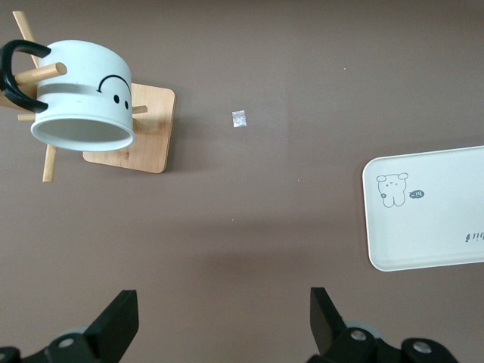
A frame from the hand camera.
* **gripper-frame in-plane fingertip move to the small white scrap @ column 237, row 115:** left 0.3 centimeters and up 15.8 centimeters
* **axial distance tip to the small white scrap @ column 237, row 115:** 40.3 centimeters
